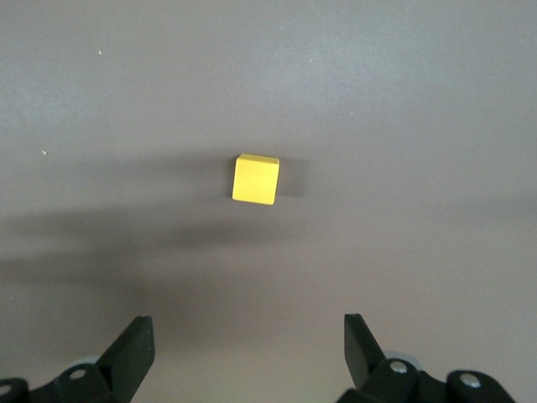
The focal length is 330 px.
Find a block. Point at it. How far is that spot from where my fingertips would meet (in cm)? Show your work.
Where the fingertips would meet: at (249, 321), depth ≈ 16.4 cm
Block: at (256, 171), depth ≈ 37.9 cm
Forward = object depth - fingertip depth = 37.9 - 16.4 = 21.5 cm
Right of the fingertips ≈ -0.6 cm
Down from the fingertips ≈ -9.6 cm
Distance = sqrt(forward^2 + right^2 + down^2) = sqrt(21.5^2 + (-0.6)^2 + (-9.6)^2) = 23.6 cm
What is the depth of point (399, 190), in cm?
41.9
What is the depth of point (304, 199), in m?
0.43
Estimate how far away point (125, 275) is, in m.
0.47
